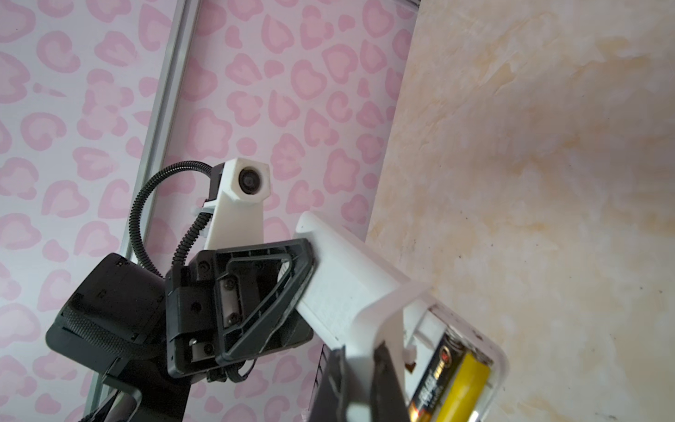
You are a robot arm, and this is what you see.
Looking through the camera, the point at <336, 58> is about 62.1cm away.
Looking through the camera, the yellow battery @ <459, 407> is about 12.8cm away.
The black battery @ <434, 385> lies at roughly 13.3cm from the camera.
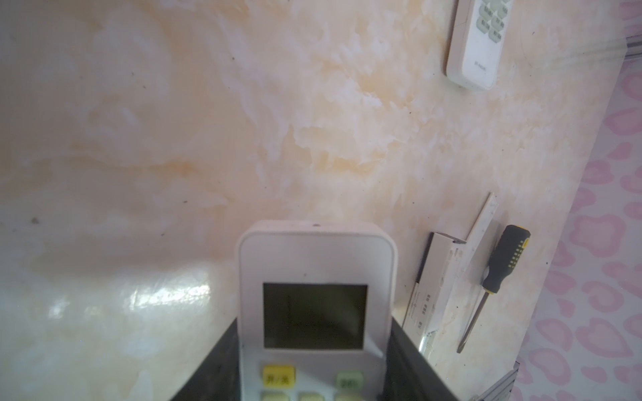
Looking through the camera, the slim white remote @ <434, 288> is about 21.3cm away.
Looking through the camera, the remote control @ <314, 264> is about 7.3cm away.
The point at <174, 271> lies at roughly 11.2cm from the camera.
